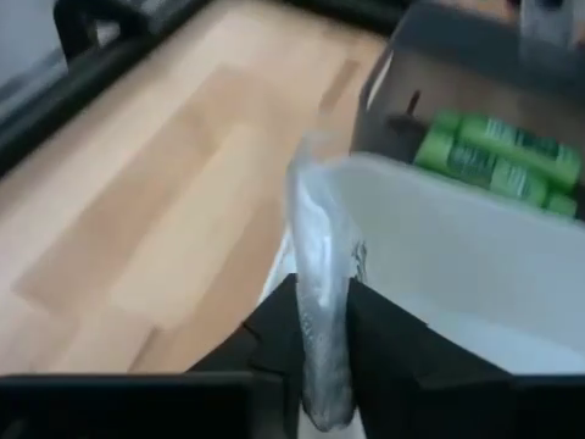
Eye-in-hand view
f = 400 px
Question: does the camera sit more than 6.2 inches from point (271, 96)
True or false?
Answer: True.

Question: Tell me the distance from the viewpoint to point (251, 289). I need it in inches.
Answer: 8.3 inches.

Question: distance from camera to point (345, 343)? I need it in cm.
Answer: 9.1 centimeters.

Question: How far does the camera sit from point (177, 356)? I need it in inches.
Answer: 7.3 inches.

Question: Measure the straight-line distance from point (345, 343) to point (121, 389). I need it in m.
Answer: 0.064 meters.

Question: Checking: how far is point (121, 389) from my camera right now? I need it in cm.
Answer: 3.5 centimeters.

